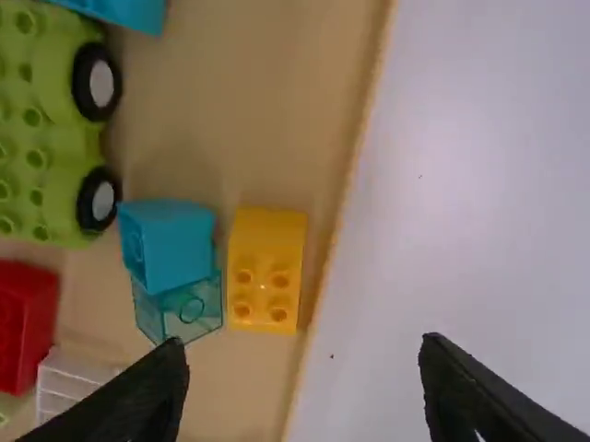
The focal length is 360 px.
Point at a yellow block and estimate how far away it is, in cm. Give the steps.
Pixel: (267, 267)
Edge pixels: (258, 331), (270, 208)
Size in the image = √((270 - 258)² + (331 - 208)²) = 124 px
Real size ≈ 5.7 cm
Distance from the camera = focal length · real size / size in the image = 360 · 5.7 / 124 = 16.5 cm
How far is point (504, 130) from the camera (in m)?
0.150
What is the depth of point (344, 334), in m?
0.191
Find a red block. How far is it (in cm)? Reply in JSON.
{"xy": [23, 322], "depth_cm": 17.4}
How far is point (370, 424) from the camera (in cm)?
21.1
